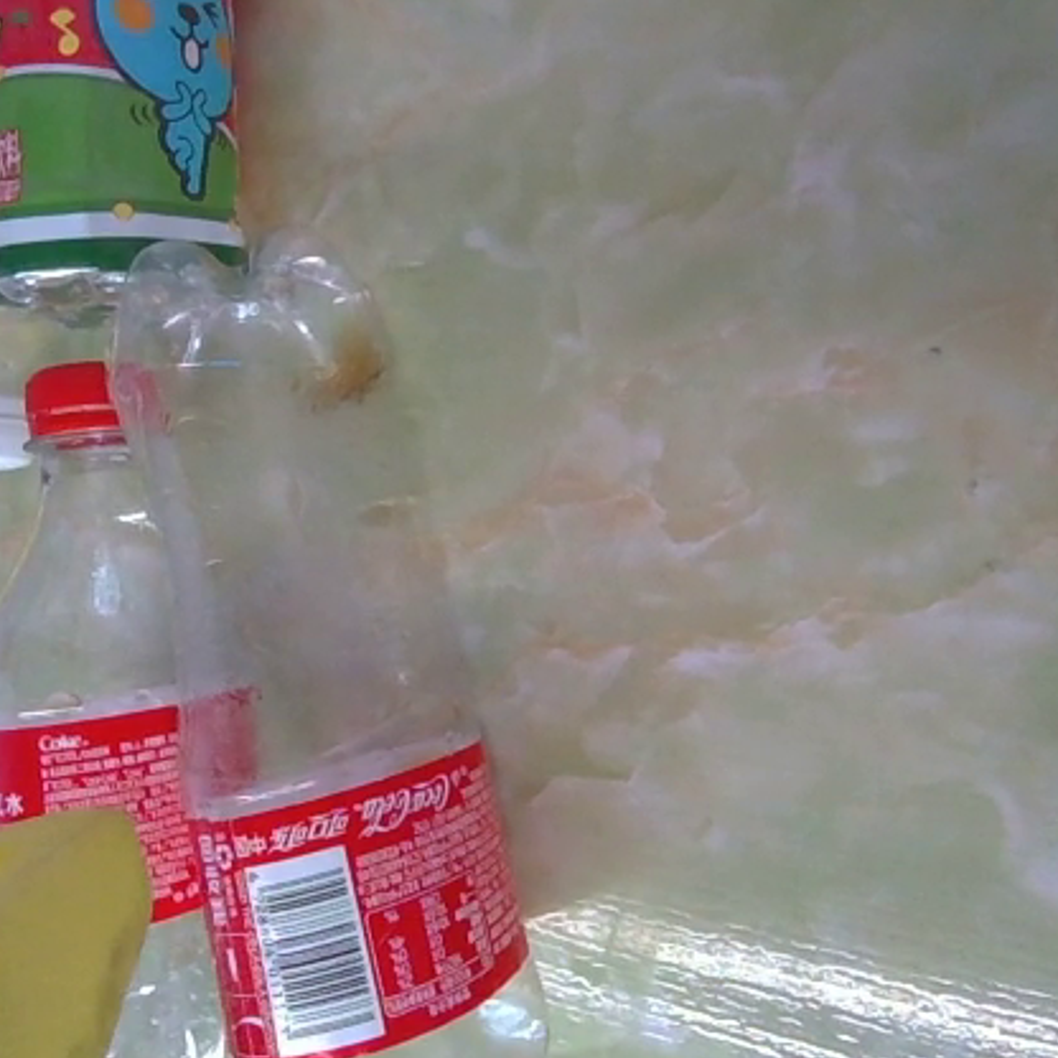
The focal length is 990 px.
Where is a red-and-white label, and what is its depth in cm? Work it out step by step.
Location: (364, 906)
Endpoints: (216, 953), (509, 875)
Span in the image = √((509 − 216)² + (953 − 875)²) = 303 px
True span ≈ 5.7 cm
Distance = focal length × true span / span in the image = 990 × 5.7 / 303 = 18.6 cm
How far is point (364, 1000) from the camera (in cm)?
17.5
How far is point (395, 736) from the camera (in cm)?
21.3
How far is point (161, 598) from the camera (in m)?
0.227
